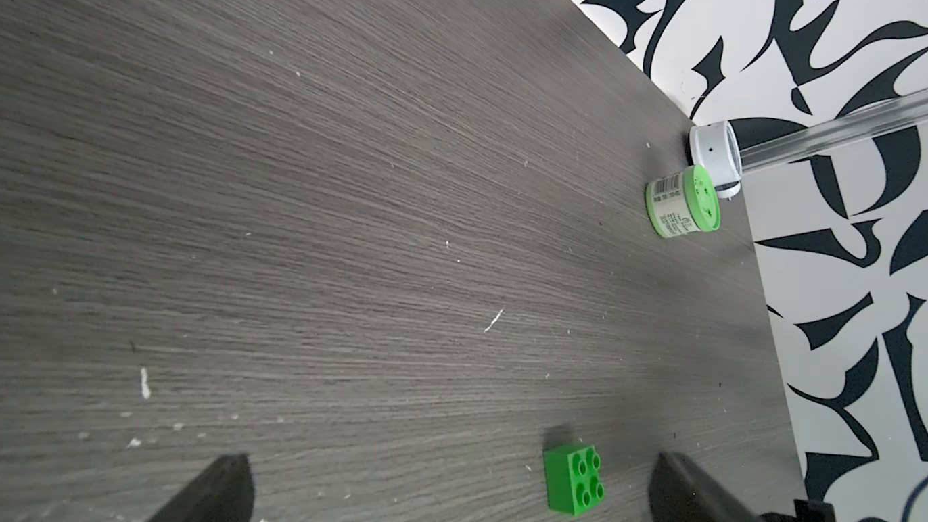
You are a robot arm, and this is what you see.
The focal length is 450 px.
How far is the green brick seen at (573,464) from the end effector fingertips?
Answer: 22.1 centimeters.
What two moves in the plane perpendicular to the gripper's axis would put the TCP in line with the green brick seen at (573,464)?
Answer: 8.0 centimeters to the right, then 16.3 centimeters down.
